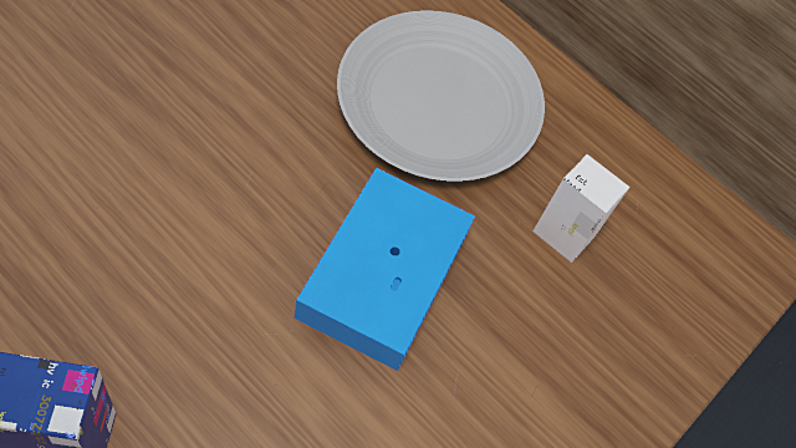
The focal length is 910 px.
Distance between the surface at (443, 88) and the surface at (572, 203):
7.3 in
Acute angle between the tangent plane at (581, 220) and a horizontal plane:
90°
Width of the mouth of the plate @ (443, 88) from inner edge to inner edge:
7.1 in
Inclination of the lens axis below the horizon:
60°
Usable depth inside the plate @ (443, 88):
0.6 in
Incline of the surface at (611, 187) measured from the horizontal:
0°
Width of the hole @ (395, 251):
0.3 in
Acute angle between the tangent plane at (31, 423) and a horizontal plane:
1°
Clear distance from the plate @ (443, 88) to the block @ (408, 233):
0.7 in
